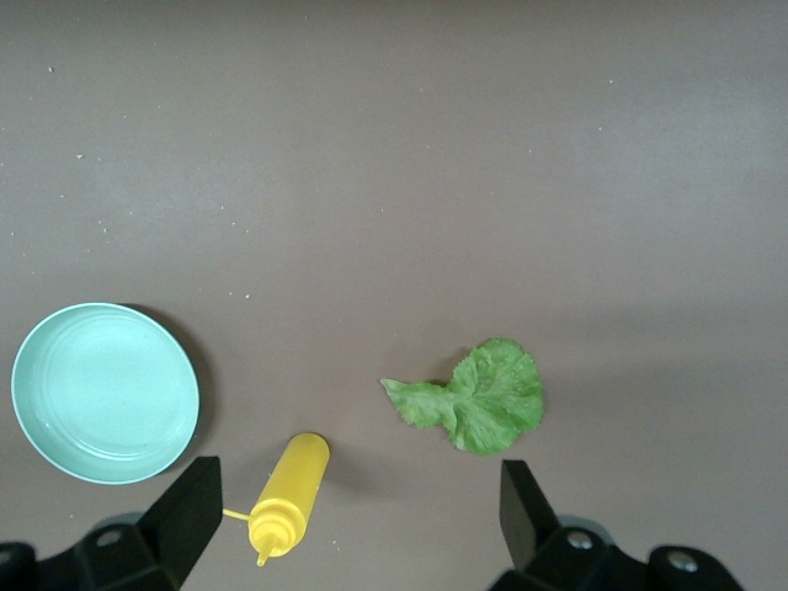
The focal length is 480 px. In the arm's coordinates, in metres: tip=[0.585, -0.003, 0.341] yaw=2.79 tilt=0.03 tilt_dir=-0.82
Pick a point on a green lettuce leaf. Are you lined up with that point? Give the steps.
Green lettuce leaf: at (490, 403)
Where the gripper would land: (393, 321)
Error right in the image ≈ 0.102 m
Error up in the image ≈ -0.088 m
Image right, in the arm's axes = (cos(yaw), sin(yaw)) = (cos(2.79), sin(2.79)) = (-0.939, 0.344)
Image up, in the arm's axes = (-sin(yaw), cos(yaw)) = (-0.344, -0.939)
Move = error right × image right + error up × image up = 0.102 × (-0.939, 0.344) + (-0.088) × (-0.344, -0.939) = (-0.066, 0.118) m
New position = tip + move = (0.585, -0.003) + (-0.066, 0.118) = (0.519, 0.115) m
Length of the move = √((-0.066)² + 0.118²) = 0.135 m
Lined up (within 0.02 m)? 0.135 ≥ 0.02, so no
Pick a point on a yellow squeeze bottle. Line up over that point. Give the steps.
Yellow squeeze bottle: at (280, 514)
Where the gripper would land: (393, 321)
Error right in the image ≈ -0.090 m
Error up in the image ≈ -0.136 m
Image right, in the arm's axes = (cos(yaw), sin(yaw)) = (cos(2.79), sin(2.79)) = (-0.939, 0.344)
Image up, in the arm's axes = (-sin(yaw), cos(yaw)) = (-0.344, -0.939)
Move = error right × image right + error up × image up = -0.090 × (-0.939, 0.344) + (-0.136) × (-0.344, -0.939) = (0.131, 0.097) m
New position = tip + move = (0.585, -0.003) + (0.131, 0.097) = (0.716, 0.094) m
Length of the move = √(0.131² + 0.097²) = 0.163 m
Lined up before moving (within 0.02 m)? 0.163 ≥ 0.02, so no
